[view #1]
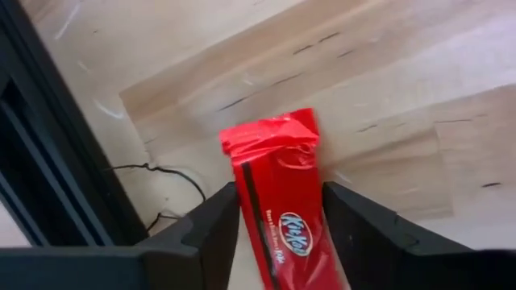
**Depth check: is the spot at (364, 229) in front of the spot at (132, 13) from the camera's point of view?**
yes

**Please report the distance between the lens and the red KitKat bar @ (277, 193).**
8.8 centimetres

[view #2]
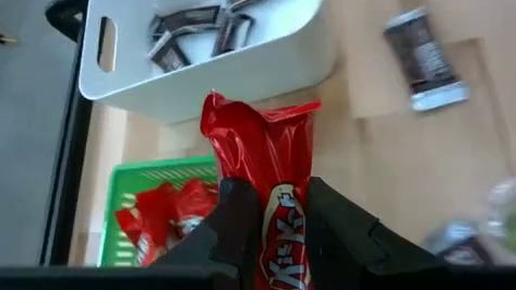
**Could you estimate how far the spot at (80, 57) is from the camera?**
38.4 centimetres

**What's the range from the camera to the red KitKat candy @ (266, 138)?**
9.9 centimetres

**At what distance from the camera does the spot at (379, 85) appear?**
25.8 centimetres

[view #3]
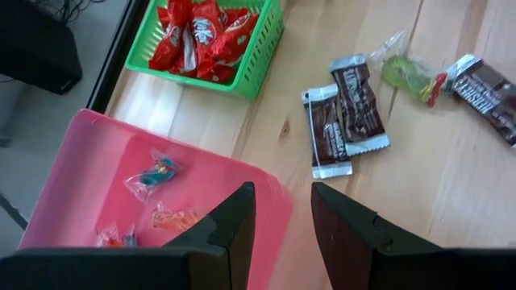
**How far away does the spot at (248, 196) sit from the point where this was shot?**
8.9 centimetres

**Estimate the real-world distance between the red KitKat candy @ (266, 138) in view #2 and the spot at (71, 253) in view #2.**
30.7 centimetres

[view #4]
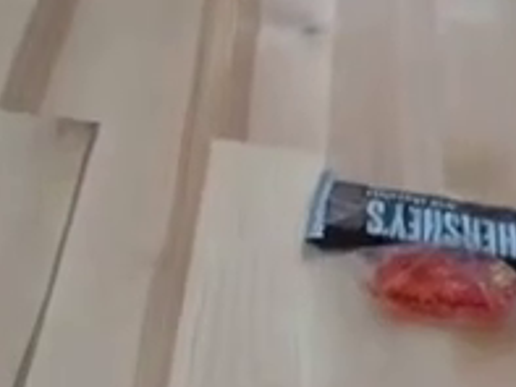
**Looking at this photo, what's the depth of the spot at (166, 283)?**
28.6 centimetres

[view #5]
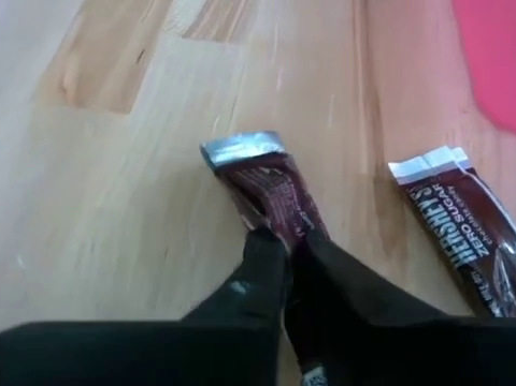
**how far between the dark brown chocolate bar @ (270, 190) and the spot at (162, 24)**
11.0 centimetres

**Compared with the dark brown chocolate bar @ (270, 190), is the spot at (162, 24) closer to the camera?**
no

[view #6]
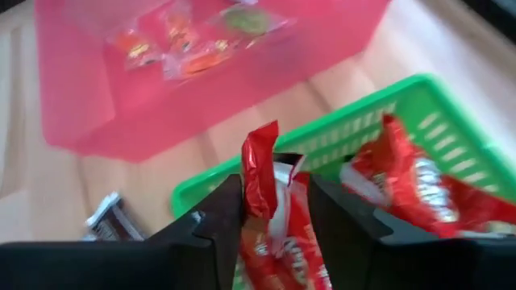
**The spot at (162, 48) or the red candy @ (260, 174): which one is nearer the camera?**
the red candy @ (260, 174)

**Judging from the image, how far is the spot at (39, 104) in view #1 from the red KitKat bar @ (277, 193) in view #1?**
11.6 centimetres

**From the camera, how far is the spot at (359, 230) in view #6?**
6.6 centimetres

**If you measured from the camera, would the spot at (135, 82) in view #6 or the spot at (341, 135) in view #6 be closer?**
the spot at (341, 135) in view #6

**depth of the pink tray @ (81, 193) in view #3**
30.8 centimetres

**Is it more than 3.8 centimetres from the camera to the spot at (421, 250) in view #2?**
yes

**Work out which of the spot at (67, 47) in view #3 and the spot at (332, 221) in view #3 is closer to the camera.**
the spot at (332, 221) in view #3

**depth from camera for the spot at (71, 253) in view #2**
32.8 centimetres

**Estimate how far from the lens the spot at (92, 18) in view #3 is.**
213.3 centimetres

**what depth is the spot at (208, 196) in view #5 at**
12.7 centimetres

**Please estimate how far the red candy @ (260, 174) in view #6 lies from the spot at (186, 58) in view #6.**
19.1 centimetres

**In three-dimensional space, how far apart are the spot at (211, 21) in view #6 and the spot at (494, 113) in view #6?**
24.5 centimetres

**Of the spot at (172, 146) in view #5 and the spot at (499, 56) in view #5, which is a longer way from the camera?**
the spot at (499, 56) in view #5

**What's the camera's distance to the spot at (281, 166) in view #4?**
33.1 centimetres

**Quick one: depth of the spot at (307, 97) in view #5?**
14.9 centimetres

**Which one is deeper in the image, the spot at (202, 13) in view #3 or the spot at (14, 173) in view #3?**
the spot at (14, 173) in view #3

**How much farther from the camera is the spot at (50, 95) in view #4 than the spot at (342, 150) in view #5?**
20.2 centimetres

